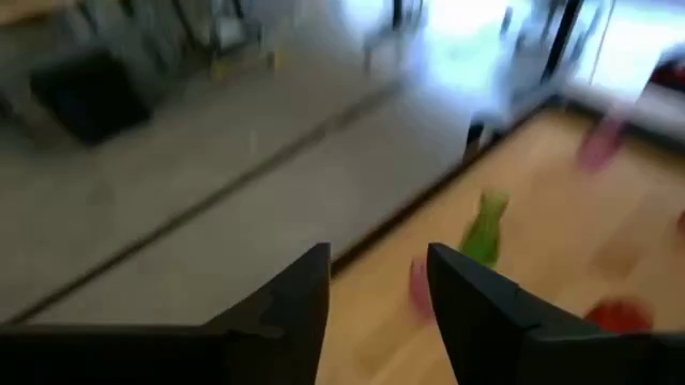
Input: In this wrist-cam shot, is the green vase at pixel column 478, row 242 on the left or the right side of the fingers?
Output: The answer is right.
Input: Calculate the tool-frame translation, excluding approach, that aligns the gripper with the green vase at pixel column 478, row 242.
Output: Go 18.5 cm right and 18.2 cm down.
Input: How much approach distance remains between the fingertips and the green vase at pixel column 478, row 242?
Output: 35.8 cm more.
